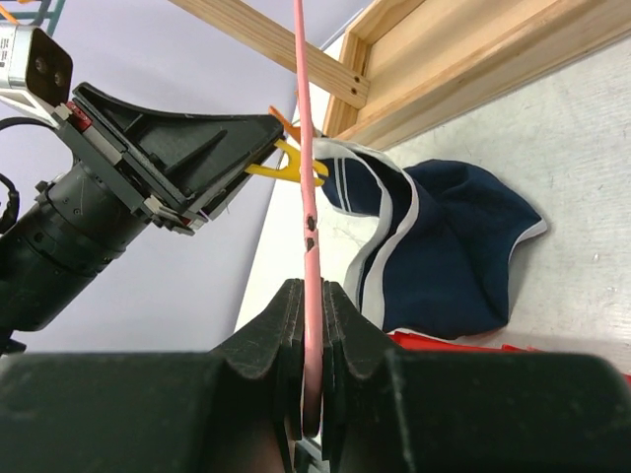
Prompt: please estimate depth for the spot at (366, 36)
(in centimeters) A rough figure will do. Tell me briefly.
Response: The spot at (366, 36) is at a depth of 62 cm.

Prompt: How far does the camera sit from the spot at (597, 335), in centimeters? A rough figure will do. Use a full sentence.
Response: The camera sees the spot at (597, 335) at a depth of 24 cm.

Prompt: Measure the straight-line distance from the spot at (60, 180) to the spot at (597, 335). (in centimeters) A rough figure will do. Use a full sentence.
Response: The direct distance between the spot at (60, 180) and the spot at (597, 335) works out to 35 cm.

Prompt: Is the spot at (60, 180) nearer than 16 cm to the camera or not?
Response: No.

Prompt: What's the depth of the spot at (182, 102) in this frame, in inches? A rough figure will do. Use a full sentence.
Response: From the lens, the spot at (182, 102) is about 31 in away.

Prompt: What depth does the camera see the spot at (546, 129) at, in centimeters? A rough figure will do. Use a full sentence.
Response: Measured from the camera, the spot at (546, 129) is 32 cm away.

